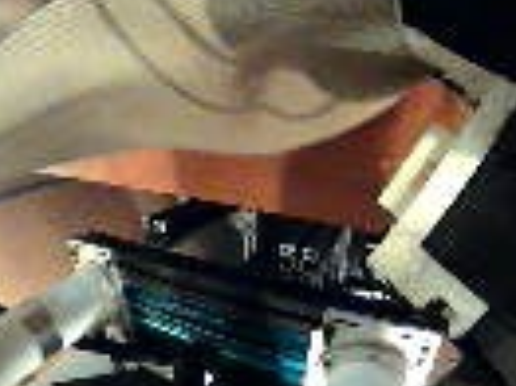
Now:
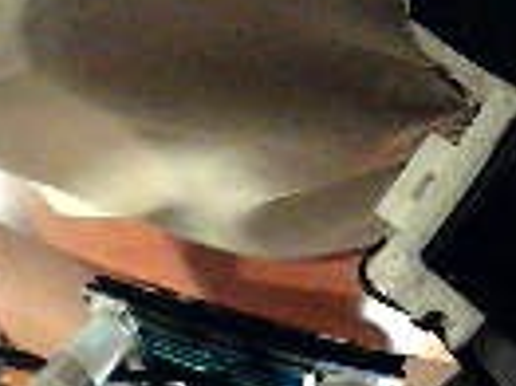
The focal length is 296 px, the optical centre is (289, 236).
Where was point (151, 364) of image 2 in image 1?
[133, 333]
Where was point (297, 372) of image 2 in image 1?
[302, 332]
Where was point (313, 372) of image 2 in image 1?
[321, 327]
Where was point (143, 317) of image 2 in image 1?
[130, 270]
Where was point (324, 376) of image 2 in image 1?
[336, 332]
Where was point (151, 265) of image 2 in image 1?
[134, 165]
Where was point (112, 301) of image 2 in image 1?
[97, 250]
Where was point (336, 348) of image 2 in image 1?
[353, 298]
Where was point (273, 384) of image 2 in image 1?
[274, 358]
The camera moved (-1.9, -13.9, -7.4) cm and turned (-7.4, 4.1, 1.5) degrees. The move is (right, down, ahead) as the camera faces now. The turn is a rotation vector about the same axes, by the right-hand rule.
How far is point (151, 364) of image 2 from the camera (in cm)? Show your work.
Same point in image 1: (133, 333)
Lens distortion: too large to triangulate
Depth ≈ 55.8 cm
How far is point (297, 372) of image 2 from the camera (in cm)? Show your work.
Same point in image 1: (302, 332)
Lens distortion: too large to triangulate
Depth ≈ 42.8 cm
